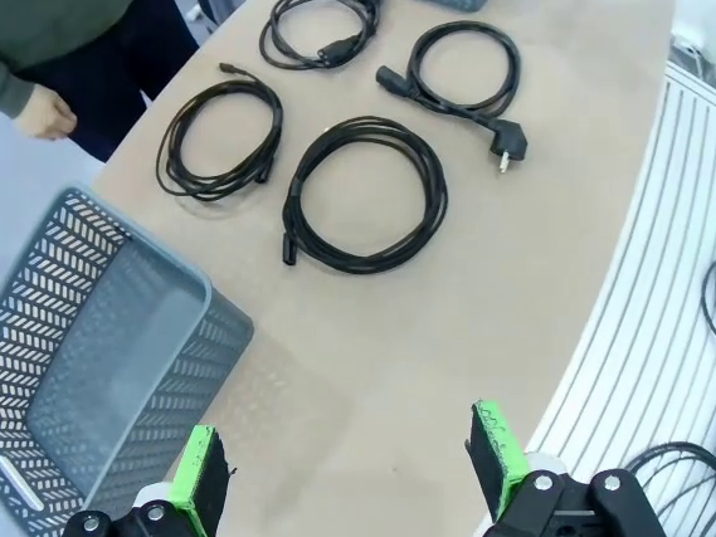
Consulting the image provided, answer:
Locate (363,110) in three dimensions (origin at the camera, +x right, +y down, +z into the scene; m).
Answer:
(0.006, -0.183, 0.502)

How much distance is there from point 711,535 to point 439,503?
0.483 meters

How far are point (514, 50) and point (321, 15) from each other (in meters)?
0.261

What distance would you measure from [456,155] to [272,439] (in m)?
0.347

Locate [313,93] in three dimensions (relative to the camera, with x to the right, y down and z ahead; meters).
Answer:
(-0.052, -0.211, 0.518)

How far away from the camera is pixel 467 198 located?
1.497ft

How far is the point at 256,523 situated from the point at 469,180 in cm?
40.8

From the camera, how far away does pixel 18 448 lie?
14.83 inches

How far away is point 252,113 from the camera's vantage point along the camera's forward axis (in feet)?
1.703

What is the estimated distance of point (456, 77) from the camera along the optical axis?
0.505 meters

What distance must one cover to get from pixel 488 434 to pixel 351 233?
1.165ft

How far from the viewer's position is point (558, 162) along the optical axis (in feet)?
1.507

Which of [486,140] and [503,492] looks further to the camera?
[486,140]

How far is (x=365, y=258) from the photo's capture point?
0.432 metres

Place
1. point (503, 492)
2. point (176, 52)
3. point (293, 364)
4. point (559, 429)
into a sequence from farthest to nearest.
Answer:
point (176, 52) > point (559, 429) > point (293, 364) > point (503, 492)

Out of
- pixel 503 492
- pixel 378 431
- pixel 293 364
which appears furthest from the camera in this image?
pixel 293 364

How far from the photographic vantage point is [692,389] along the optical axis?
505mm

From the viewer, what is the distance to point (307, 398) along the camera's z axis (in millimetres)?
412

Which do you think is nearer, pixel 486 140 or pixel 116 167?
pixel 486 140

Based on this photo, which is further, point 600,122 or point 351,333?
point 600,122

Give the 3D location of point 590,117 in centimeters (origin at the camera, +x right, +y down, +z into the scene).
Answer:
(27.6, -18.4, 47.3)

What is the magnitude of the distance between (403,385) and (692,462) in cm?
46.3

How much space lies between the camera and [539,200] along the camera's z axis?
0.448m
